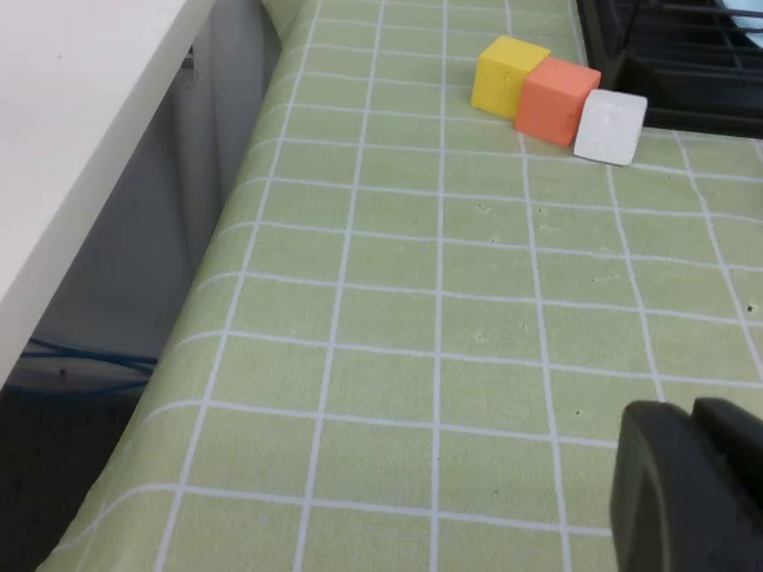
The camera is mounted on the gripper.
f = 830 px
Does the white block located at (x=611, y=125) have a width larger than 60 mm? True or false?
false
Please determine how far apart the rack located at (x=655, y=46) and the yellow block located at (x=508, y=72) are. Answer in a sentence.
Going straight from the rack located at (x=655, y=46) to the yellow block located at (x=508, y=72) covers 111 mm.
